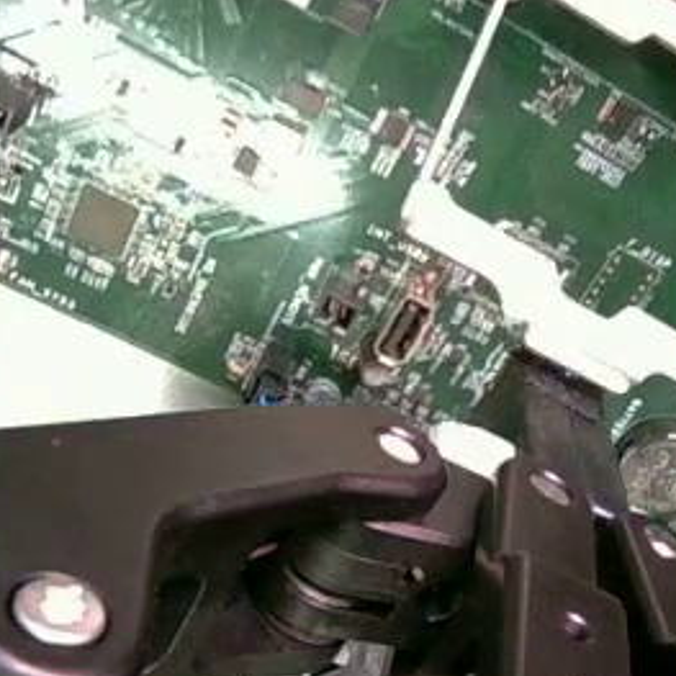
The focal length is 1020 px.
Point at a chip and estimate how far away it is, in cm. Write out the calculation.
Position in the image: (106, 219)
Endpoints: (72, 211), (129, 235)
Size in pixels = √((129 − 72)² + (235 − 211)²) = 62 px
Physical size ≈ 1.1 cm
Depth = focal length × physical size ÷ size in pixels = 1020 × 1.1 ÷ 62 = 18.1 cm
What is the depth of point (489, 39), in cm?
16.6
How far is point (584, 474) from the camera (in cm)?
13.7
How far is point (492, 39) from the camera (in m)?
0.174
